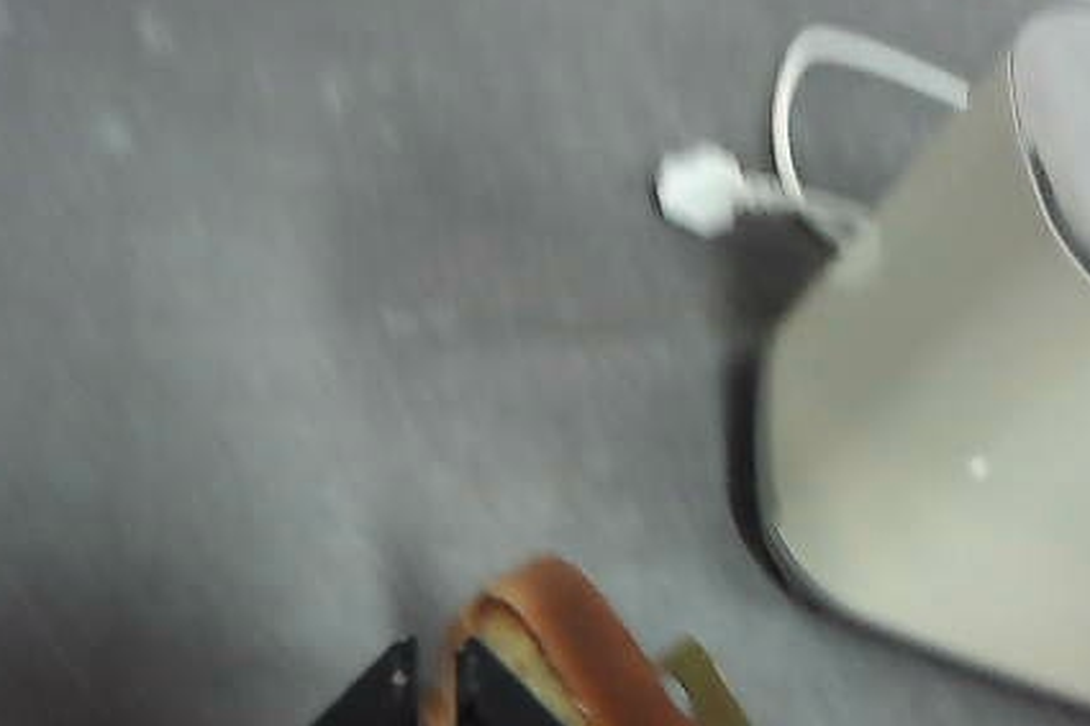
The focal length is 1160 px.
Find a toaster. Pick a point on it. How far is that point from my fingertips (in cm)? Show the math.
Where the fingertips would meet: pixel (436, 678), depth ≈ 13.3 cm
Toaster: pixel (996, 396), depth ≈ 32.8 cm
Forward = object depth - fingertip depth = 32.8 - 13.3 = 19.5 cm
Right of the fingertips ≈ 15.7 cm
Down from the fingertips ≈ -4.0 cm
Distance = √(forward² + right² + down²) = √(19.5² + 15.7² + (-4.0)²) = 25.4 cm
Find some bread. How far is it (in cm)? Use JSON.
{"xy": [539, 619], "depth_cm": 23.7}
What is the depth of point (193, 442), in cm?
39.4
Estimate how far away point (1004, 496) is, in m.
0.342
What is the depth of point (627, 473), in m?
0.442
